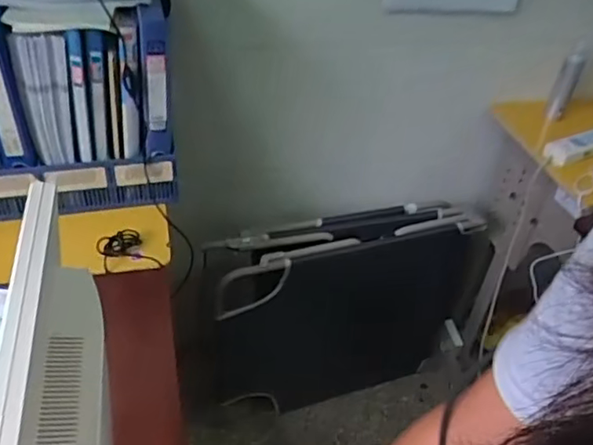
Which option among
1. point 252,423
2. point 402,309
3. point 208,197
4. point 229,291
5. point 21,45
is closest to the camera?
point 21,45

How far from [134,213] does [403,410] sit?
104.7 cm

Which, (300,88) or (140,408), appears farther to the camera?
(300,88)

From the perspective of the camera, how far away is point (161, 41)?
881 mm

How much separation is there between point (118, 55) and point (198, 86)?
405mm

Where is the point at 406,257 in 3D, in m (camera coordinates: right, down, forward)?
(0.305, 0.097, 1.657)

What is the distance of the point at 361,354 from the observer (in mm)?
1778

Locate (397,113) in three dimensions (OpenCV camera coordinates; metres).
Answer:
(0.263, -0.286, 1.561)

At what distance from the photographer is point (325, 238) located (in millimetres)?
1355

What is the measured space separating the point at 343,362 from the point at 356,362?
1.67 inches

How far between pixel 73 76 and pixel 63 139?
110 millimetres

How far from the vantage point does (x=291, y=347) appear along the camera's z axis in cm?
169.8

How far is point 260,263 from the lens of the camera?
1253mm

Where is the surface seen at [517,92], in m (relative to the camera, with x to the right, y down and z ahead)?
(0.552, -0.326, 1.493)

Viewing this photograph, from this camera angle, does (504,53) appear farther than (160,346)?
Yes

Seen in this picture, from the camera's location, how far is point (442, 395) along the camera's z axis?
5.599ft

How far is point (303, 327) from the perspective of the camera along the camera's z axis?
1.682 meters

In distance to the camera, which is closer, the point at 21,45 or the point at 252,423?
the point at 21,45

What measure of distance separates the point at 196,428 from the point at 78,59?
1.018 meters

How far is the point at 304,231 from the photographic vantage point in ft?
4.507

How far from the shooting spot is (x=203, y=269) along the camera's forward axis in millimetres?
1413

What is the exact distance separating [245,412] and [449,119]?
96.4 centimetres

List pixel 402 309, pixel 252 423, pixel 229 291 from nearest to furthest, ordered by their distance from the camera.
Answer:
pixel 229 291 < pixel 252 423 < pixel 402 309
